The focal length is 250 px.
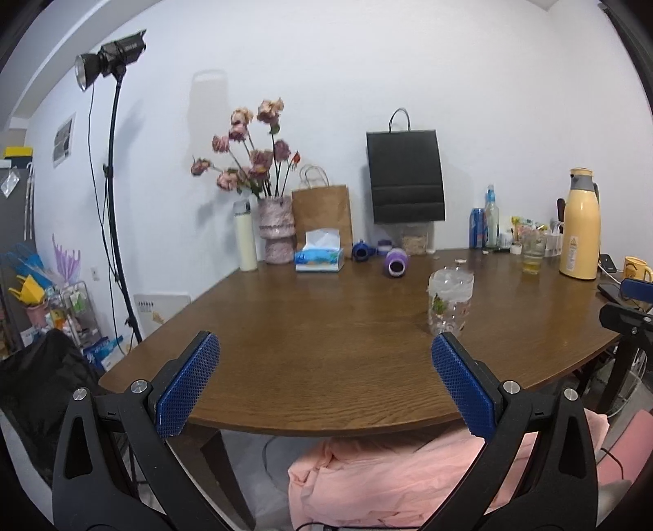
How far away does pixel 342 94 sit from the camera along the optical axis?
2.724 feet

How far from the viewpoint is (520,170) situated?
33.07 inches

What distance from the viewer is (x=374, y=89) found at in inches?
32.10

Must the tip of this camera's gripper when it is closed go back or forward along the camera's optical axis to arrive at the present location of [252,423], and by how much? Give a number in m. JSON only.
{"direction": "forward", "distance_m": 0.074}

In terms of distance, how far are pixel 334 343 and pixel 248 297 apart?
285 millimetres

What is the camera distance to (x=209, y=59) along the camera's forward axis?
80.0 centimetres

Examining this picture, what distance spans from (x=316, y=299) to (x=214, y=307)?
0.228m

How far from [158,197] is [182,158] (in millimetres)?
221

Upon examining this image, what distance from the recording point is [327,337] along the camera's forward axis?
14.68 inches

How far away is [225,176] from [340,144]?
440 millimetres

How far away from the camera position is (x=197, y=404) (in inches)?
8.80

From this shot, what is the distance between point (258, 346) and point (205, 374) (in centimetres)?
28.2

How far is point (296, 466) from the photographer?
0.972ft

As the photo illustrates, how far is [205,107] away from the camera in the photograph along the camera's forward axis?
2.832ft

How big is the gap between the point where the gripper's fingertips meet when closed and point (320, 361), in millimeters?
207

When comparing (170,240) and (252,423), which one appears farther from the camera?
(170,240)

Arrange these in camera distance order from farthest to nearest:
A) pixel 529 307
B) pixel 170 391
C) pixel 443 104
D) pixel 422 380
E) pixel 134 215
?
1. pixel 134 215
2. pixel 443 104
3. pixel 529 307
4. pixel 422 380
5. pixel 170 391

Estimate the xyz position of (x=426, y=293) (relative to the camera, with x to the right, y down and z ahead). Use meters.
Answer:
(0.218, 0.072, 0.509)

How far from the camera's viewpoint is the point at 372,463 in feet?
0.752

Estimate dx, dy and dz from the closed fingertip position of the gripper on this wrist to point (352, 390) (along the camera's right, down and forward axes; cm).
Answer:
(3.0, 10.9, 12.1)

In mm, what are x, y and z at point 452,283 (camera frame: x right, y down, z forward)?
(175, 32, 316)

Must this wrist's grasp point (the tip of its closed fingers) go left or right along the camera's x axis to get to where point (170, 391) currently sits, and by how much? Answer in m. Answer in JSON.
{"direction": "left", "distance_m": 0.051}

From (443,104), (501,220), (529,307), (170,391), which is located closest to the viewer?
(170,391)

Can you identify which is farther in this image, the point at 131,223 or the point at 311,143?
the point at 131,223

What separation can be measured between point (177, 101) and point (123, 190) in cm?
53.8

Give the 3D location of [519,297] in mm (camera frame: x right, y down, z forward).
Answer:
(414, 80, 416)

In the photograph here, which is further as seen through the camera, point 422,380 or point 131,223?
point 131,223
